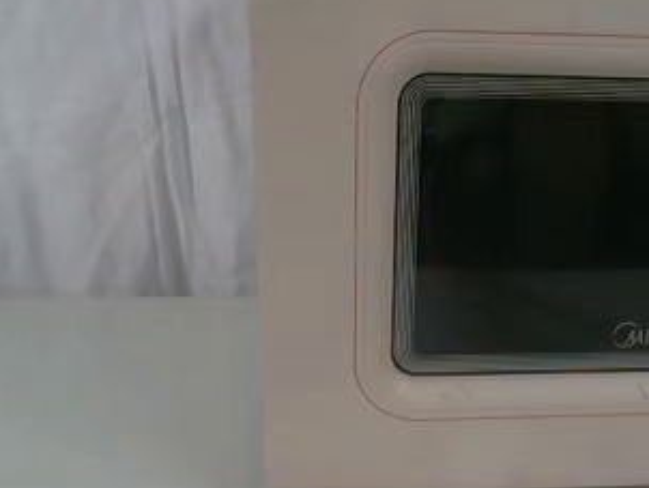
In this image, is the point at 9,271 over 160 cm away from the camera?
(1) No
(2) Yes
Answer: 1
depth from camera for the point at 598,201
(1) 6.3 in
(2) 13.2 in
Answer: 2
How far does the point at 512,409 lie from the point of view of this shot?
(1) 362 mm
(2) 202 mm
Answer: 1
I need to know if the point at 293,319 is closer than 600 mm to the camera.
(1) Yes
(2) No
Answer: 1
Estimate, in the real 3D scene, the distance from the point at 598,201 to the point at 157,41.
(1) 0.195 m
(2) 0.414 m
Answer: 2
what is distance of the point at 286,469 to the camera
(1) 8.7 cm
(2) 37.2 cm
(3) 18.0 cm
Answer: 2
